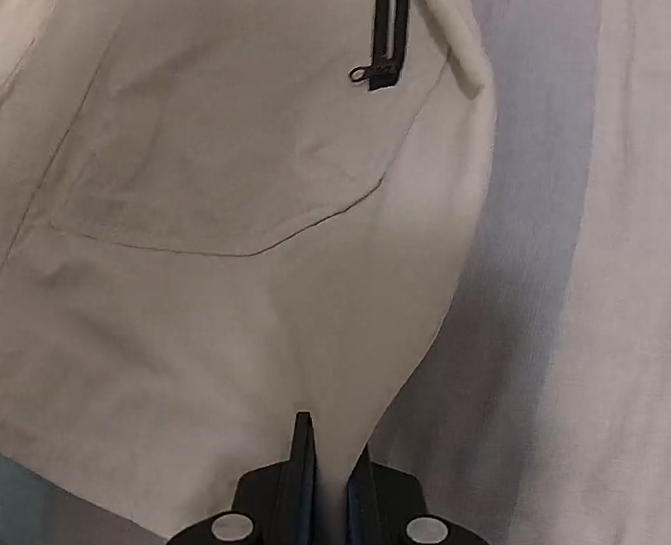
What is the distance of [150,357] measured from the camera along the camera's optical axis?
0.676 ft

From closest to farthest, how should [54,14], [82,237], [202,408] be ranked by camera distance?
[202,408] → [82,237] → [54,14]

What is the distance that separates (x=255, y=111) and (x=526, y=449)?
22.9cm

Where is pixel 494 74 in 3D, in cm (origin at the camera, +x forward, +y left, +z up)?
(27.5, -9.3, 11.7)

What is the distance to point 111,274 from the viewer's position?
22.5 centimetres

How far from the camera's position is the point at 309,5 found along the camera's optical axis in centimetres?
26.8

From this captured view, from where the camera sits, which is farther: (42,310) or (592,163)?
(592,163)

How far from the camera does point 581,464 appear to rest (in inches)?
9.87

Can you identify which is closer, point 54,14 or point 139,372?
point 139,372

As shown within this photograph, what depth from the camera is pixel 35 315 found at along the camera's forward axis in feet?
0.735

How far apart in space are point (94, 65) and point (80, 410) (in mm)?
210

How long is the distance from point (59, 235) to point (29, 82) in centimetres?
13.8

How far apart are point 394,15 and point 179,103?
123 mm

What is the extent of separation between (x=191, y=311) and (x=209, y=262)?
2.4 centimetres

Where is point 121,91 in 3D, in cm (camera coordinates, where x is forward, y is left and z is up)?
(26.4, 12.3, 10.6)

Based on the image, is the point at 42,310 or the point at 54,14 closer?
the point at 42,310

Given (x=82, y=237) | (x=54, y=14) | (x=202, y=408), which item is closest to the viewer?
(x=202, y=408)

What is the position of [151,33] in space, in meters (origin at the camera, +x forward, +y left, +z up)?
(0.279, 0.113, 0.150)

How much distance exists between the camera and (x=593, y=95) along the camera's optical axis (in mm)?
275

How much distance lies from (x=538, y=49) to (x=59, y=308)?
1.013 ft

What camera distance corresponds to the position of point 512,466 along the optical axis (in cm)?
25.2

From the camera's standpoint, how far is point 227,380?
0.639 feet

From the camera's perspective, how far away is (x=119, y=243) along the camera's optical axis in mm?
232
